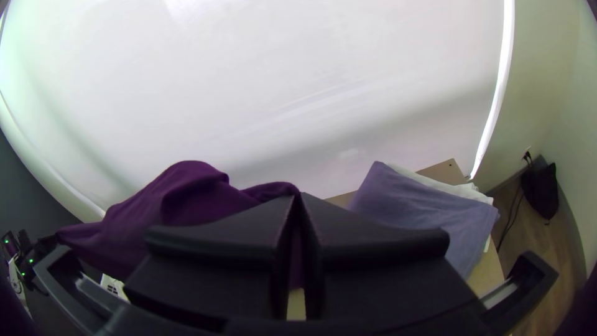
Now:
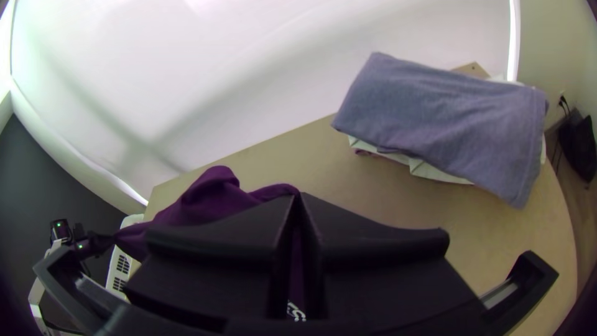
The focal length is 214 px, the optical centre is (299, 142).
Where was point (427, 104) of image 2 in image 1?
[414, 218]
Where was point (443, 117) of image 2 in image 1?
[423, 228]
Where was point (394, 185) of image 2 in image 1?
hidden
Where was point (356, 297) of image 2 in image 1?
on the gripper
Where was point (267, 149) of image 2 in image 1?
hidden
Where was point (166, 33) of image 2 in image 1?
[182, 108]
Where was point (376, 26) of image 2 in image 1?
[379, 126]
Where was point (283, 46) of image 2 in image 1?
[298, 138]
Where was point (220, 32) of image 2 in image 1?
[240, 118]
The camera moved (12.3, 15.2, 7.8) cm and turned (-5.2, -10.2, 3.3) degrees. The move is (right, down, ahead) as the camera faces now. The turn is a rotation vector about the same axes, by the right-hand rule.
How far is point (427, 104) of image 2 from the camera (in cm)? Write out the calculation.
Same point in image 1: (414, 218)
Lens distortion: too large to triangulate
Depth by eye ≈ 24.4 cm
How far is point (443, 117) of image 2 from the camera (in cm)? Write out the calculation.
Same point in image 1: (423, 228)
Lens distortion: too large to triangulate
Depth by eye ≈ 22.6 cm
